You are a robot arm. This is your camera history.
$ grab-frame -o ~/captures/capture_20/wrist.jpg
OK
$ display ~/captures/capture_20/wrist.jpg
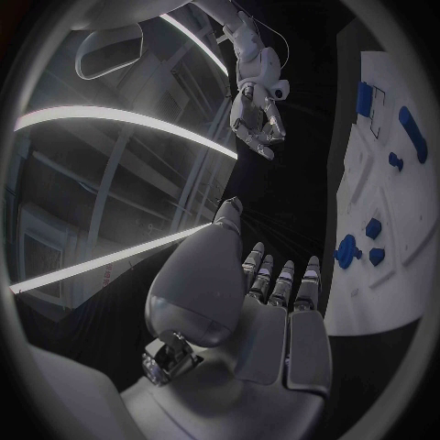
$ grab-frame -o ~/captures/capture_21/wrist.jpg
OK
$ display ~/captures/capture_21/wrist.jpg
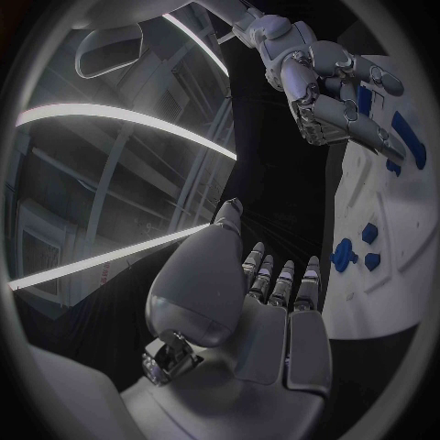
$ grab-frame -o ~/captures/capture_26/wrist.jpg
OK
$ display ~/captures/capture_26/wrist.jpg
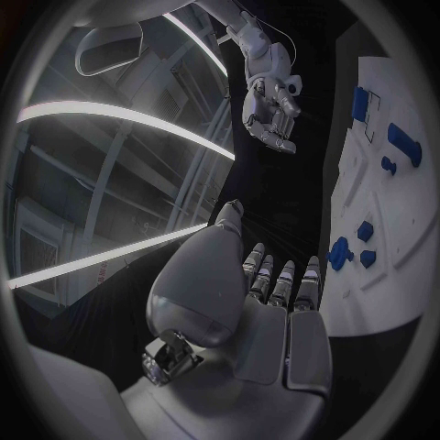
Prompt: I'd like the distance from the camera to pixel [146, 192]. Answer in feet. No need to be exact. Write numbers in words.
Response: Seven feet.

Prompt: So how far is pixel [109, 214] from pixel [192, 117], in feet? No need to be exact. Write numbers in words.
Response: Eight feet.

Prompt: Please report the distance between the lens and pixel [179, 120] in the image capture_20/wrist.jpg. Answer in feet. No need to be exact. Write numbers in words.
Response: Seven feet.

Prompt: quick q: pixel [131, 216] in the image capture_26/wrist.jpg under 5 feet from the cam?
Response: No.

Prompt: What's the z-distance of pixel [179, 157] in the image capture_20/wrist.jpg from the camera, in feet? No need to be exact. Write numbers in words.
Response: Eight feet.

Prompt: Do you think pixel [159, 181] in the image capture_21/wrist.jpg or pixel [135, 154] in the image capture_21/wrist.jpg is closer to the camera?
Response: Pixel [135, 154] in the image capture_21/wrist.jpg.

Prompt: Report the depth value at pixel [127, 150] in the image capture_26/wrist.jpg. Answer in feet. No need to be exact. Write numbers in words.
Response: Five feet.

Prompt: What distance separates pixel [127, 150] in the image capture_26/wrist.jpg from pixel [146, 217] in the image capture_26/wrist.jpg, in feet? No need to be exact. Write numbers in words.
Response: Four feet.

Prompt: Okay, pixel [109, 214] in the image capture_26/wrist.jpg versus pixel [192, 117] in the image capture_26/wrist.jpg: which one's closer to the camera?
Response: Pixel [109, 214] in the image capture_26/wrist.jpg.

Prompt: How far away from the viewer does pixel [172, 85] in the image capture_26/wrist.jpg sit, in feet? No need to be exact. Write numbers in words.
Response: Six feet.

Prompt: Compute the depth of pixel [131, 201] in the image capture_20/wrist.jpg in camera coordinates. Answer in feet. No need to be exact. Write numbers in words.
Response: Six feet.

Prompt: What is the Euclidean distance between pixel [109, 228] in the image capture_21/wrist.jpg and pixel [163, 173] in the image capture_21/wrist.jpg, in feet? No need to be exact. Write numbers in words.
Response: Four feet.

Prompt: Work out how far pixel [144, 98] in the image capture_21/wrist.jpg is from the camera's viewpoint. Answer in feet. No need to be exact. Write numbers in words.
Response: Five feet.

